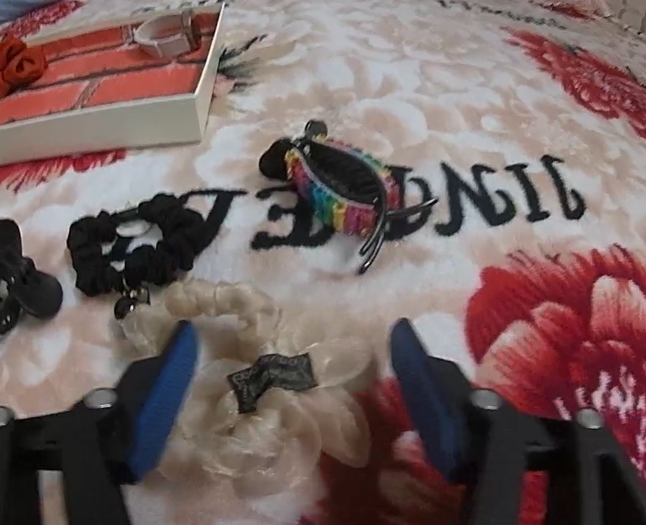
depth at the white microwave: no white microwave in view
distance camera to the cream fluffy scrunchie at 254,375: 4.4 inches
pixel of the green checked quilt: green checked quilt not visible
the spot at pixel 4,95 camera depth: 10.5 inches
